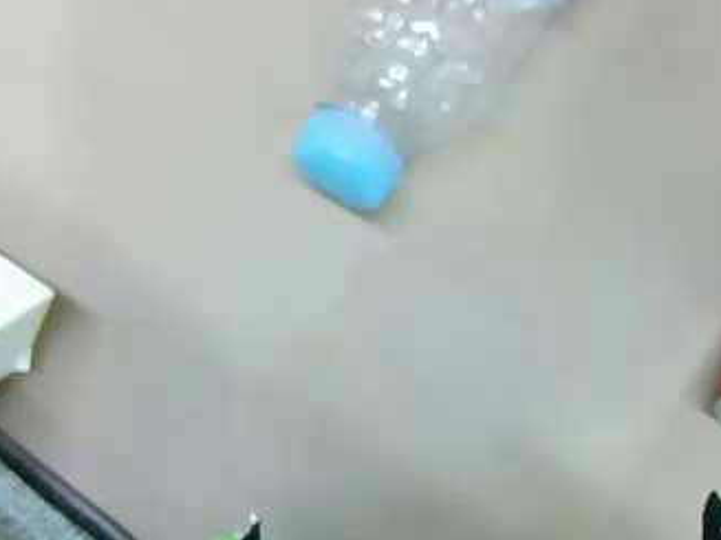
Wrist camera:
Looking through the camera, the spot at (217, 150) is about 26.5 cm away.
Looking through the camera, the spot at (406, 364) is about 25.3 cm away.
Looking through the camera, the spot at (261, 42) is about 27.2 cm away.
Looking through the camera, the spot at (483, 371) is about 25.2 cm away.
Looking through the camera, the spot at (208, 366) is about 25.2 cm away.
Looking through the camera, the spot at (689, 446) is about 24.8 cm away.
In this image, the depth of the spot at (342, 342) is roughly 25.4 cm.
